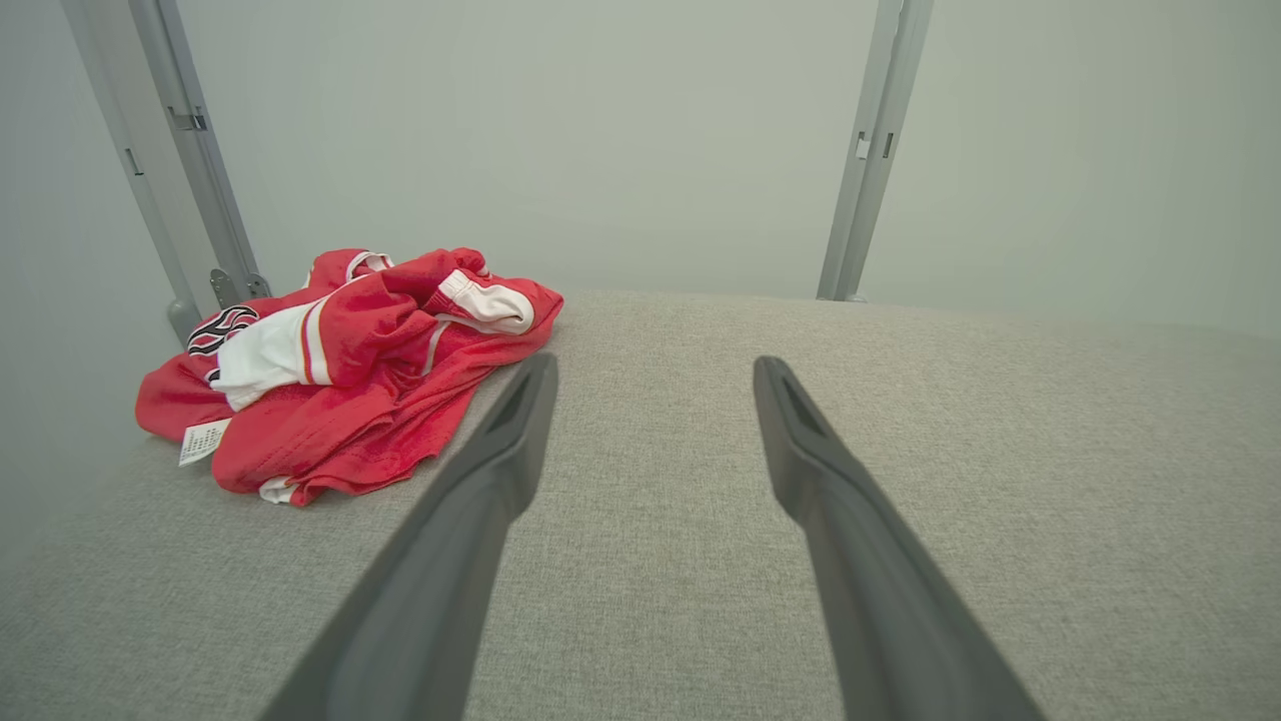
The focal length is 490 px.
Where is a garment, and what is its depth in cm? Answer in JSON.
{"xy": [349, 400], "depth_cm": 26.4}
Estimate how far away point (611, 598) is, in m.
0.215
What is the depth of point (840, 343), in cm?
40.8
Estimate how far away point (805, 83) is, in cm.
67.8
